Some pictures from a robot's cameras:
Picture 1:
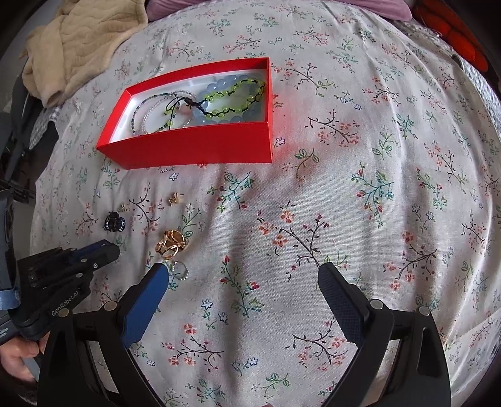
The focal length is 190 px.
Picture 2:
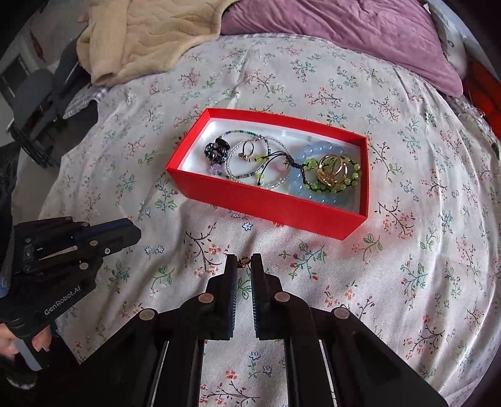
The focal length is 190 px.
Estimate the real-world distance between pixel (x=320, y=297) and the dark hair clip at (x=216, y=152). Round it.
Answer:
around 17 centimeters
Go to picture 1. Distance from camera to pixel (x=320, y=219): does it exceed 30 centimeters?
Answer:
no
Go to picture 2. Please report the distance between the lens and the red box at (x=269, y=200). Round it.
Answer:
around 15 centimeters
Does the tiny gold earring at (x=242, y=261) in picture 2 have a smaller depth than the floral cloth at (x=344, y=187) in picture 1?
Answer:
no
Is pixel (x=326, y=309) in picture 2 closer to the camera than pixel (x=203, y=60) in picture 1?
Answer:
yes
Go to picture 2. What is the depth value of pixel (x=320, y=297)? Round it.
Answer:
around 15 centimeters
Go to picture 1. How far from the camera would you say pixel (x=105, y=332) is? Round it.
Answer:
around 5 centimeters
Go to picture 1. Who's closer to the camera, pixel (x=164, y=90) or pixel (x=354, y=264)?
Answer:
pixel (x=354, y=264)
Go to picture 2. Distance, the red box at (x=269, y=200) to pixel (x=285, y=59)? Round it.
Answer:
around 30 centimeters
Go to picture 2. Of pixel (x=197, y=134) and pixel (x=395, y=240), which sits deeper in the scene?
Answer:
pixel (x=197, y=134)
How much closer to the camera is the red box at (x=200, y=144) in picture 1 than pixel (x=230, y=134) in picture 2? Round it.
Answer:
5 centimeters
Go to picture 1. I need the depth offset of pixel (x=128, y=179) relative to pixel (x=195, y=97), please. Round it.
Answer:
around 3 centimeters
